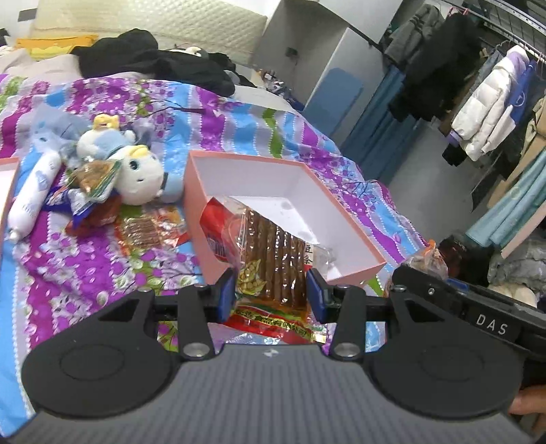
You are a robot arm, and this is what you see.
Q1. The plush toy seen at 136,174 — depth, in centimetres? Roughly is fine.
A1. 42

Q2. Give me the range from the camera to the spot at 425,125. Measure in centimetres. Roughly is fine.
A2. 196

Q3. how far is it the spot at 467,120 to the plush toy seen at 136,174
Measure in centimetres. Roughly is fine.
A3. 134

